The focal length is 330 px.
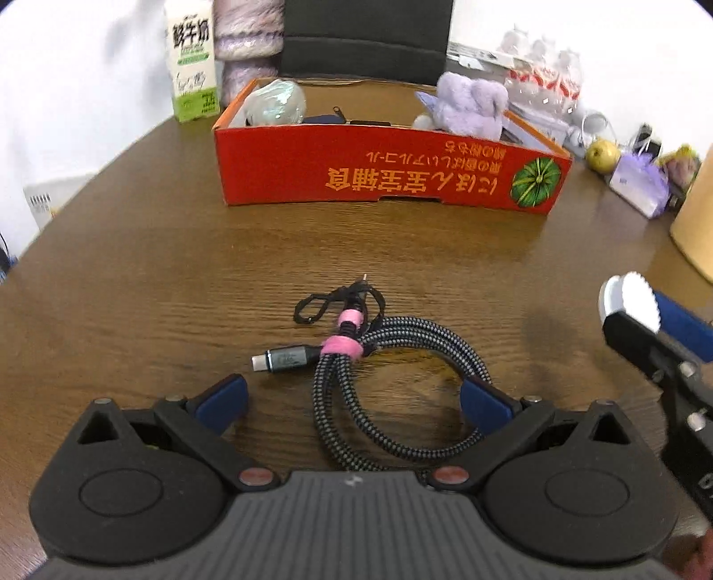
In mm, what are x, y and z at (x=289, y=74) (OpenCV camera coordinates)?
(-104, -356, 440)

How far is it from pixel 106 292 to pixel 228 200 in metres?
0.126

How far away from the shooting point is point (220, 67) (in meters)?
0.430

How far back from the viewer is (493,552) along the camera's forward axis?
37mm

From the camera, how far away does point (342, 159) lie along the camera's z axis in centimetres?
24.5

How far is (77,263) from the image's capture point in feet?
0.678

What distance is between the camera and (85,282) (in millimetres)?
194

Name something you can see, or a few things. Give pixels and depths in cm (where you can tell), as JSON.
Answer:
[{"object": "red box", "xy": [388, 176], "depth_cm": 26.2}, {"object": "cap", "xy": [635, 301], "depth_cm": 11.8}, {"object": "purple plush", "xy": [468, 105], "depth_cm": 22.3}, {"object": "coiled braided USB cable", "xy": [397, 384]}, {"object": "pale wrapped ball", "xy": [276, 103], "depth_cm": 26.5}]

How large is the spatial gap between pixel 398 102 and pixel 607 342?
0.415 metres

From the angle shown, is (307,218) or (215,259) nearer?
(215,259)

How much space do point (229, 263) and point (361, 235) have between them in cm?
9.9

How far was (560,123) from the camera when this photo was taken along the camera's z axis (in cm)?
44.3

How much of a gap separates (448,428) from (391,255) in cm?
12.8

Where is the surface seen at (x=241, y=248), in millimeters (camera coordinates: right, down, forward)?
(-82, -35, 229)

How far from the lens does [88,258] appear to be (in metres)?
0.212

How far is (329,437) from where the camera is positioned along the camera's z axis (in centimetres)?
13.1

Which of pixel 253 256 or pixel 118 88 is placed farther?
pixel 118 88

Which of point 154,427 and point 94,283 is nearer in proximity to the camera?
point 154,427
